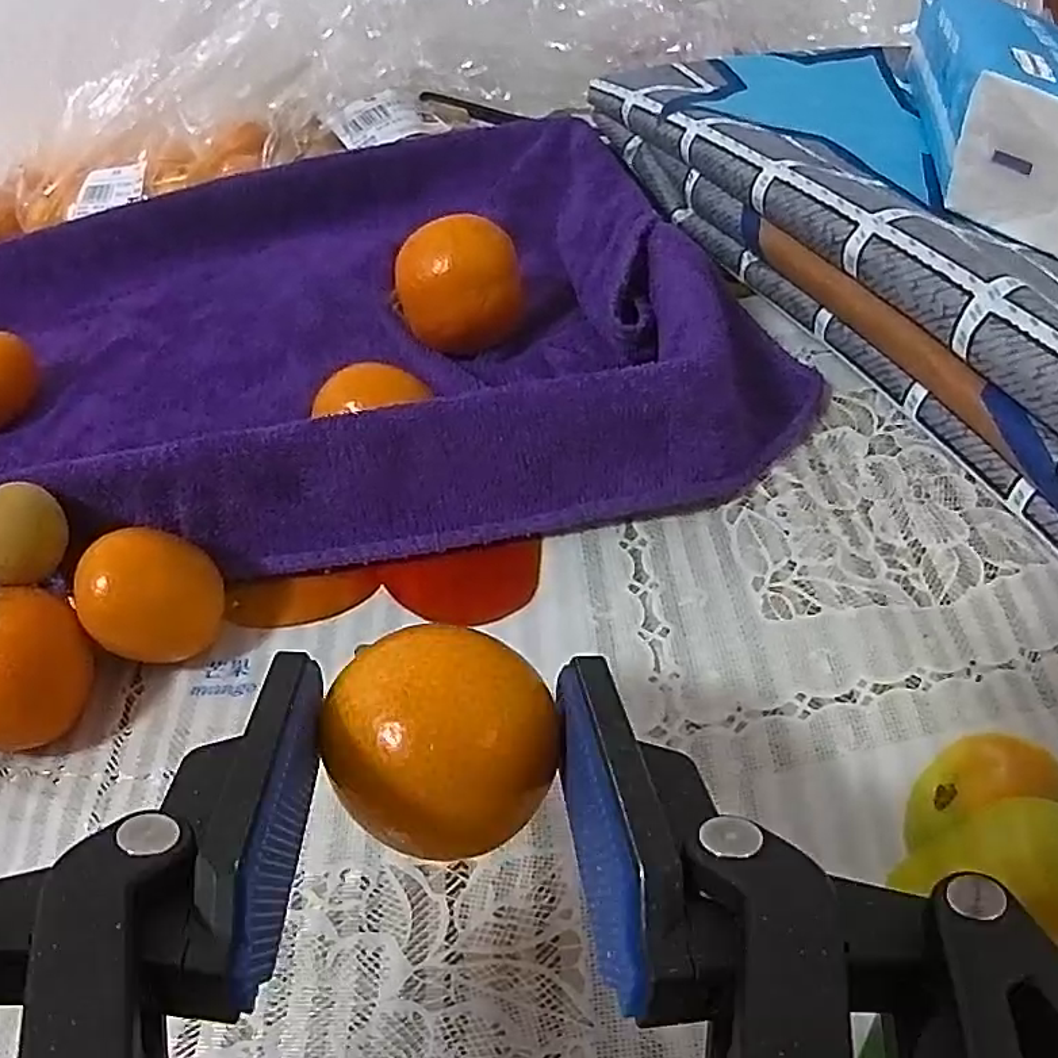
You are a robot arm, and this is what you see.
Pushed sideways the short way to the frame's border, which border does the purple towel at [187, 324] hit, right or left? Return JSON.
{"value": "left"}

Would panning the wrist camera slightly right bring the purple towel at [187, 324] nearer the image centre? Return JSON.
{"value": "no"}

